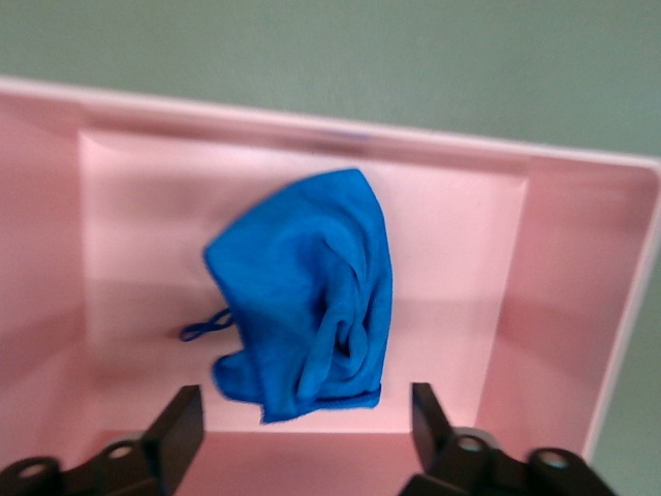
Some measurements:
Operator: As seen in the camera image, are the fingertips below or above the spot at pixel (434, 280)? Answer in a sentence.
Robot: The fingertips appear below the spot at pixel (434, 280) in the camera image.
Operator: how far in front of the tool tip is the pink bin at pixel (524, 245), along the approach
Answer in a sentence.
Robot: I'd say 12.8 cm.
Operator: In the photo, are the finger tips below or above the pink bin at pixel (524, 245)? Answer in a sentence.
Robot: In the photo, the finger tips are below the pink bin at pixel (524, 245).
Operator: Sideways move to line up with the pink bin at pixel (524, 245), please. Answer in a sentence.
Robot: I'd say 15.0 cm right.
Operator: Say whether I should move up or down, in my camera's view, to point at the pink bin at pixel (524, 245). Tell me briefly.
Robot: Up in the wrist-cam view.
